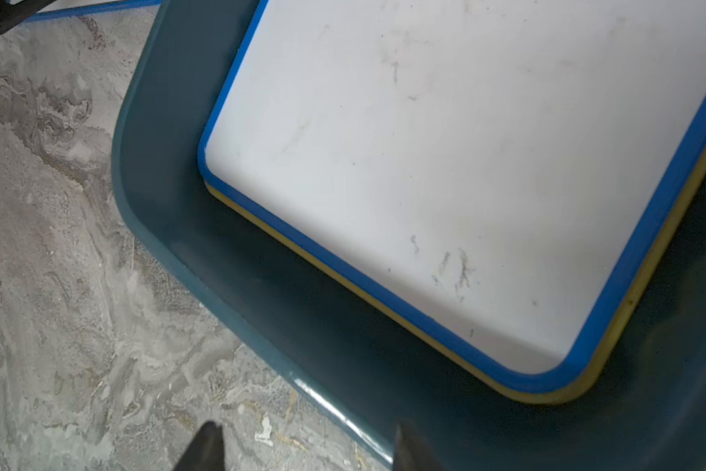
Which way, left or right, should the teal-blue storage box seen at <162, 127> be dragged across the image to reach the blue-edged whiteboard seen at <514, 93>?
Right

Moving the gripper 9.1 in ahead, are its fingertips carried past the blue-edged whiteboard seen at <514, 93>?
Yes

